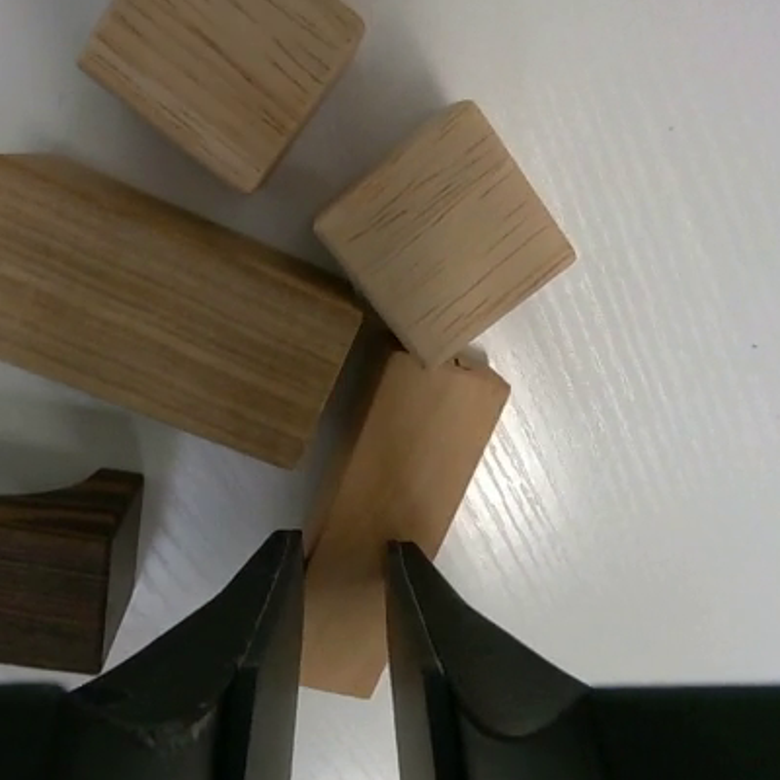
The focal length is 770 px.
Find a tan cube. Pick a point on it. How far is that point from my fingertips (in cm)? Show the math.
Where the fingertips would meet: at (339, 558), depth ≈ 14.9 cm
Tan cube: at (445, 236), depth ≈ 11.6 cm
Forward = object depth - fingertip depth = 11.6 - 14.9 = -3.3 cm
Right of the fingertips ≈ 1.7 cm
Down from the fingertips ≈ -5.3 cm
Total distance = √(forward² + right² + down²) = √((-3.3)² + 1.7² + (-5.3)²) = 6.5 cm
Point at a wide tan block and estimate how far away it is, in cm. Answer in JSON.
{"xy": [94, 285], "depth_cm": 11.6}
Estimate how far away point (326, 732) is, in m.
0.183
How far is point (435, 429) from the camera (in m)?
0.139
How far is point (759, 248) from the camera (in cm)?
14.7
